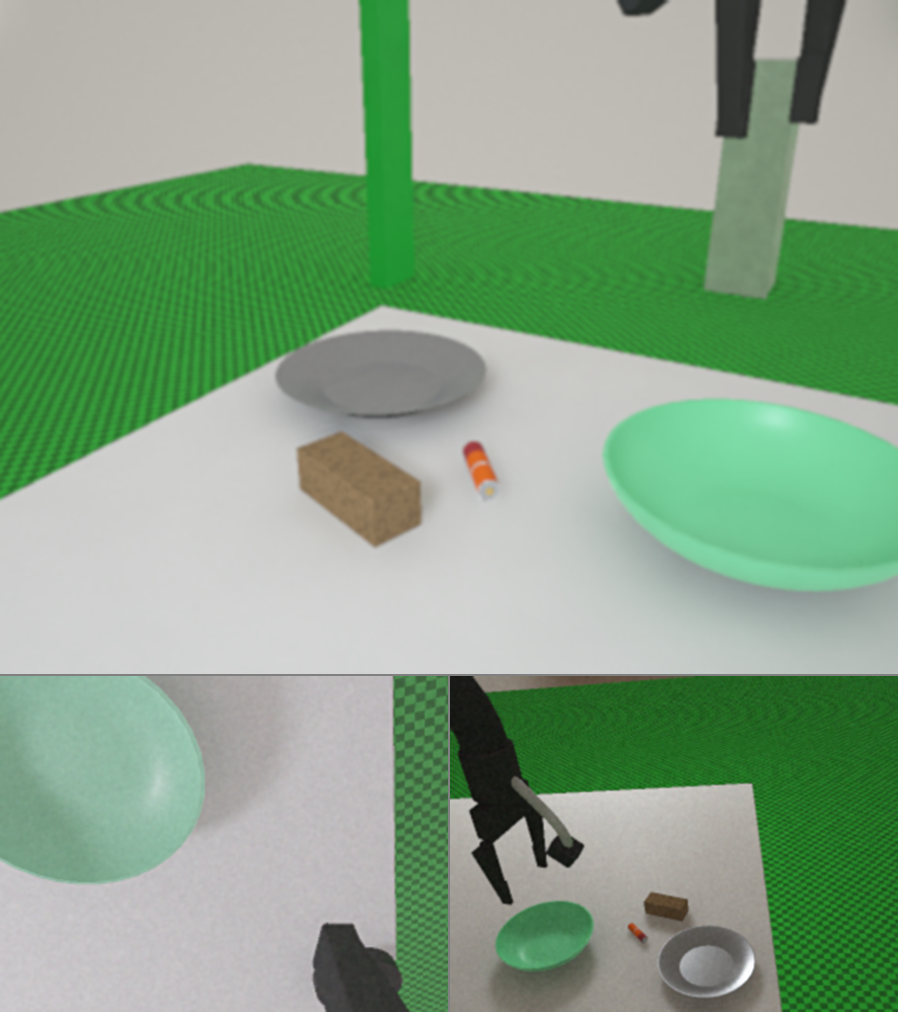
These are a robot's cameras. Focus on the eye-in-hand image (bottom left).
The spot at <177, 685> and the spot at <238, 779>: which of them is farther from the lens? spot at <238, 779>
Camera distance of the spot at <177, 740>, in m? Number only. 0.275
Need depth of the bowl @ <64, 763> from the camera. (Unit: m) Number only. 0.299
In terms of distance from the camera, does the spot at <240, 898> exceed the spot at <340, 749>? yep
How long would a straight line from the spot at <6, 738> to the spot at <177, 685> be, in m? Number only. 0.125
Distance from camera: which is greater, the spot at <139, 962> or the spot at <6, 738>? spot at <139, 962>
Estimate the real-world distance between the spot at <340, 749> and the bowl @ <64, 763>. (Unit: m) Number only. 0.202
